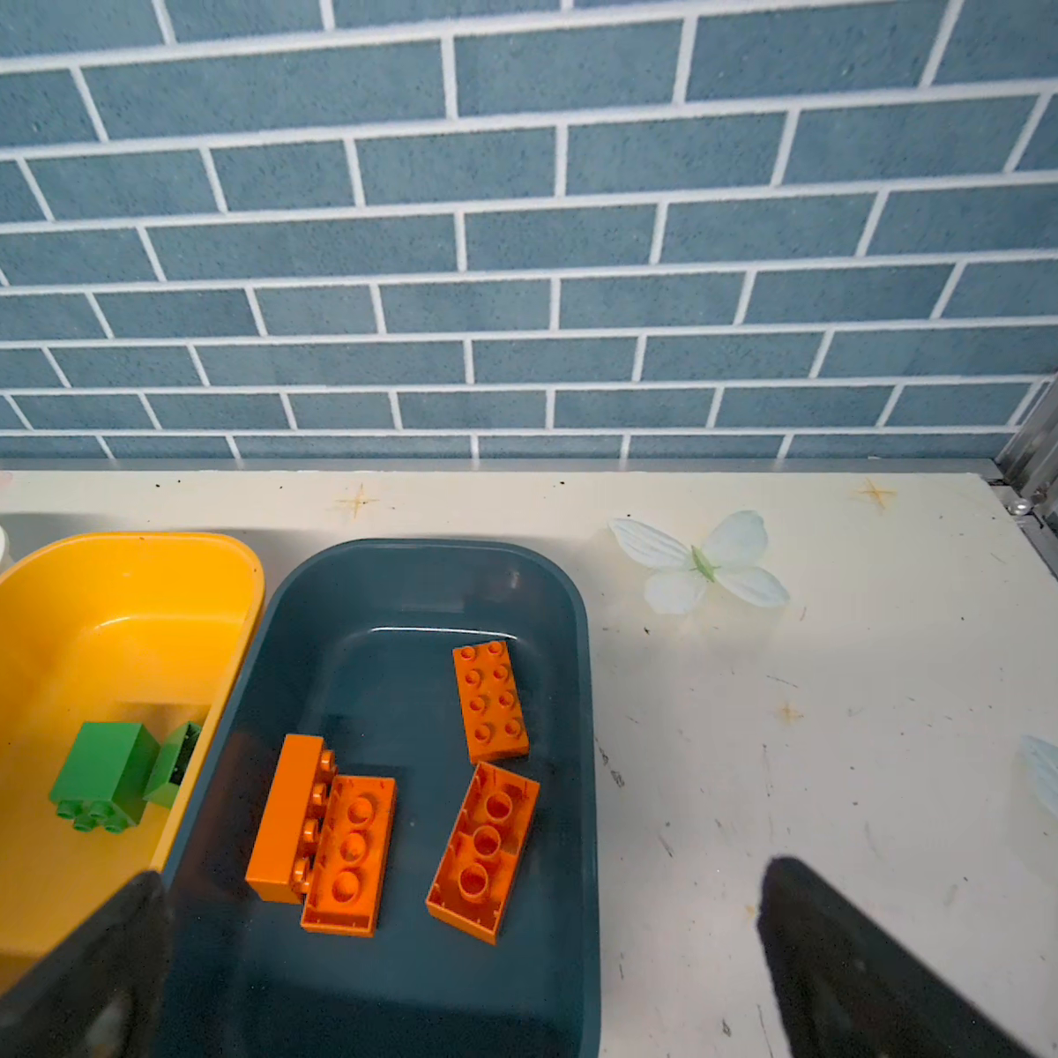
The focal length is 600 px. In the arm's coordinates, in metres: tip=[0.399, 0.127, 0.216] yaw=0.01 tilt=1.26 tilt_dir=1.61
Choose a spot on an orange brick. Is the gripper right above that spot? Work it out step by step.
Orange brick: at (488, 839)
Going straight down, the gripper lands: below the image
Offset right in the image ≈ -0.001 m
Offset up in the image ≈ 0.077 m
Image right, in the arm's axes = (cos(yaw), sin(yaw)) = (cos(0.01), sin(0.01)) = (1.000, 0.010)
Image up, in the arm's axes = (-sin(yaw), cos(yaw)) = (-0.010, 1.000)
Move = offset right * image right + offset up * image up = -0.001 * (1.000, 0.010) + 0.077 * (-0.010, 1.000) = (-0.002, 0.077) m
Target = tip + move = (0.399, 0.127) + (-0.002, 0.077) = (0.397, 0.204) m
Length of the move = sqrt((-0.002)^2 + 0.077^2) = 0.077 m
Lined up (within 0.02 m)? 0.077 >= 0.02, so no
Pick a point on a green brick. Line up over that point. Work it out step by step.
Green brick: at (112, 758)
Going straight down, the gripper lands: below the image
Offset right in the image ≈ -0.185 m
Offset up in the image ≈ 0.113 m
Image right, in the arm's axes = (cos(yaw), sin(yaw)) = (cos(0.01), sin(0.01)) = (1.000, 0.010)
Image up, in the arm's axes = (-sin(yaw), cos(yaw)) = (-0.010, 1.000)
Move = offset right * image right + offset up * image up = -0.185 * (1.000, 0.010) + 0.113 * (-0.010, 1.000) = (-0.186, 0.111) m
Target = tip + move = (0.399, 0.127) + (-0.186, 0.111) = (0.213, 0.238) m
Length of the move = sqrt((-0.186)^2 + 0.111^2) = 0.217 m
Lined up already (within 0.02 m)? 0.217 >= 0.02, so no
